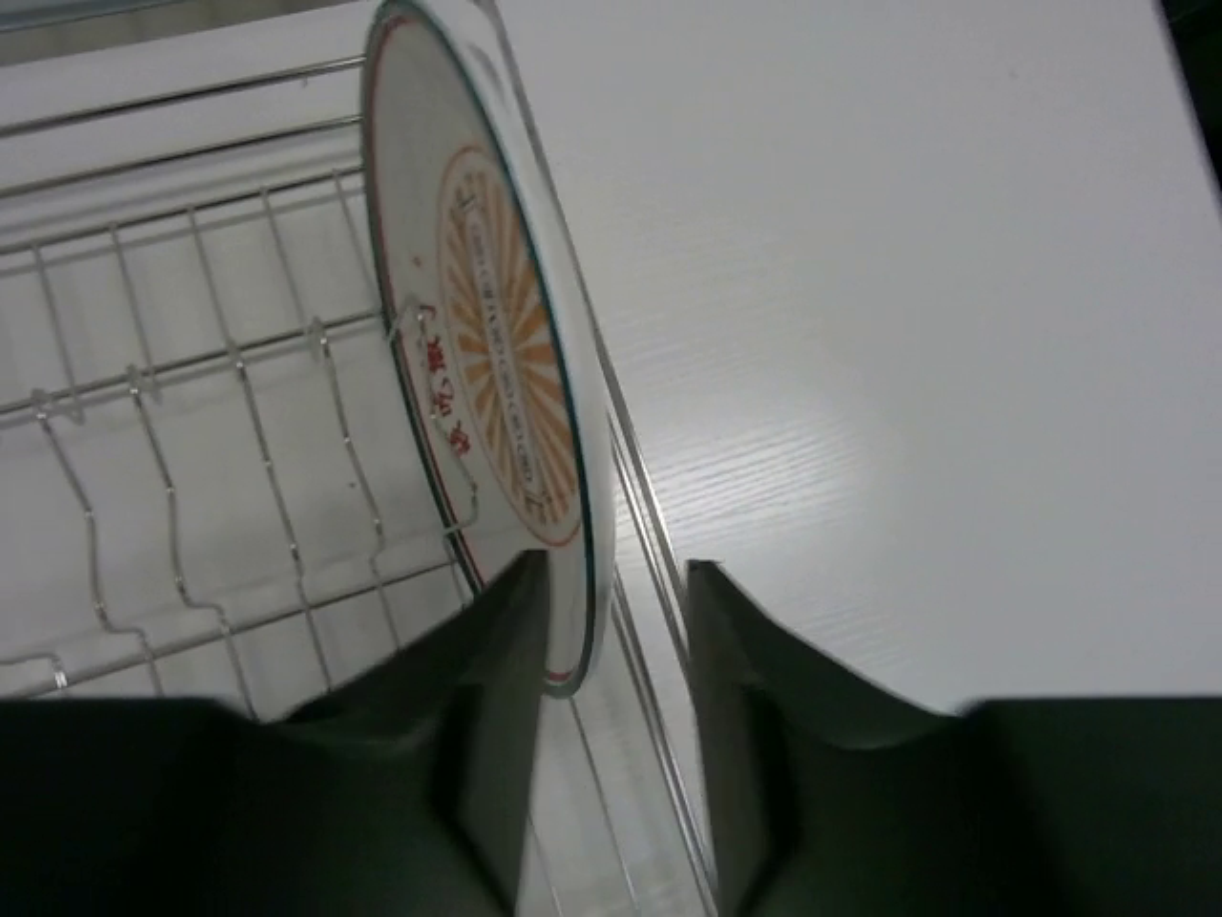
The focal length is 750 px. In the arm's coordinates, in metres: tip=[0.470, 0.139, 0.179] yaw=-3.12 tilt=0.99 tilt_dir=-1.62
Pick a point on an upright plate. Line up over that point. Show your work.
Upright plate: pixel (489, 363)
Going straight down, the gripper lands at: (568, 573)
Gap right in the picture ≈ -0.031 m
Gap up in the picture ≈ 0.070 m
Picture right, in the arm's axes = (cos(yaw), sin(yaw)) = (cos(-3.12), sin(-3.12)) = (-1.000, -0.022)
Picture up, in the arm's axes = (-sin(yaw), cos(yaw)) = (0.022, -1.000)
Move = gap right × picture right + gap up × picture up = -0.031 × (-1.000, -0.022) + 0.070 × (0.022, -1.000) = (0.033, -0.069) m
Target = tip + move = (0.470, 0.139) + (0.033, -0.069) = (0.503, 0.070) m
Length of the move = √(0.033² + (-0.069)²) = 0.076 m
Lined up before moving (within 0.02 m)? 0.076 ≥ 0.02, so no
